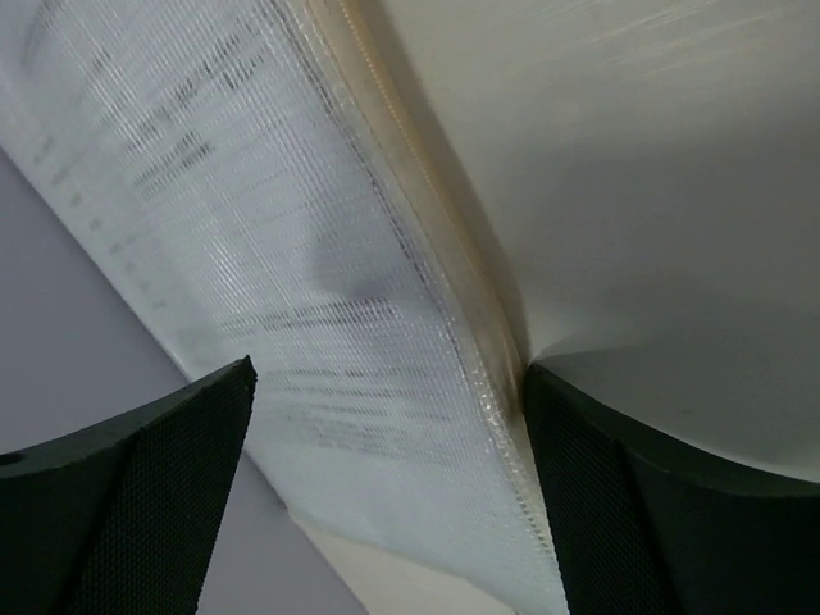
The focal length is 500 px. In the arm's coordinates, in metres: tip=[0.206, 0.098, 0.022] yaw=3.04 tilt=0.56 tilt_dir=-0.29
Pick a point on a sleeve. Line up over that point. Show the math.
Sleeve: at (319, 295)
Going straight down, the gripper lands at: (406, 349)
Gap right in the picture ≈ -0.035 m
Gap up in the picture ≈ 0.005 m
Picture right, in the arm's axes = (cos(yaw), sin(yaw)) = (cos(3.04), sin(3.04)) = (-0.995, 0.101)
Picture up, in the arm's axes = (-sin(yaw), cos(yaw)) = (-0.101, -0.995)
Move = gap right × picture right + gap up × picture up = -0.035 × (-0.995, 0.101) + 0.005 × (-0.101, -0.995) = (0.034, -0.009) m
New position = tip + move = (0.206, 0.098) + (0.034, -0.009) = (0.240, 0.089) m
Length of the move = √(0.034² + (-0.009)²) = 0.035 m
Lined up before the move (within 0.02 m)? 0.035 ≥ 0.02, so no
